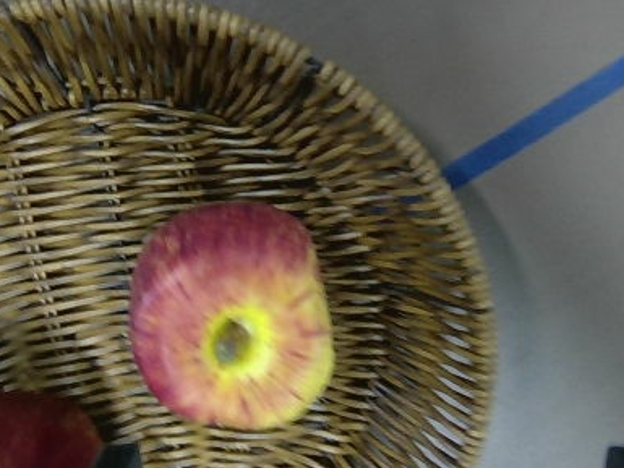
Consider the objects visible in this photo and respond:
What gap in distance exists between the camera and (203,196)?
0.27m

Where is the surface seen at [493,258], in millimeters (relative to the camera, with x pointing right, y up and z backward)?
(69, -9, -289)

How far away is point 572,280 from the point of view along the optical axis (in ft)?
0.96

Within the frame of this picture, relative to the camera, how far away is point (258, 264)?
0.23 metres

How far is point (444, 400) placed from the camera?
0.28 meters

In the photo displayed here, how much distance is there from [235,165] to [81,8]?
72 mm

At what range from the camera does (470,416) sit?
272mm

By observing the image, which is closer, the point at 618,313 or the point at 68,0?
the point at 68,0

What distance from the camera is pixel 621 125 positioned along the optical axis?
0.899 ft

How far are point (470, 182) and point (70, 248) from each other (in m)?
0.15

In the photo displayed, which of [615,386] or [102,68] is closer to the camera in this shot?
[102,68]

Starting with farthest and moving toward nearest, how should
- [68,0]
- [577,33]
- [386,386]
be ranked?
1. [386,386]
2. [577,33]
3. [68,0]

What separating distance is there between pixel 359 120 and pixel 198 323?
82mm

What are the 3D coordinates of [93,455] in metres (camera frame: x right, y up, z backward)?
(-0.075, -0.076, -0.259)

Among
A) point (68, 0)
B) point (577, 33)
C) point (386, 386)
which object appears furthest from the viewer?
point (386, 386)

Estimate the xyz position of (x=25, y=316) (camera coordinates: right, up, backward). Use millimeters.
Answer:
(-108, -31, -285)

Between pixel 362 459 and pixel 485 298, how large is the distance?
0.283ft

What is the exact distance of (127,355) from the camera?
28.9 cm

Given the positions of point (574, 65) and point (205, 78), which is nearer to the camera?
point (205, 78)

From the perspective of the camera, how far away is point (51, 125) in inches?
10.29

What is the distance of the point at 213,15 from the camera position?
0.23m

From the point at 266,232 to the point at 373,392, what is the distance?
9.0 cm

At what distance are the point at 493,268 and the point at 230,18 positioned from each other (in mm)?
137
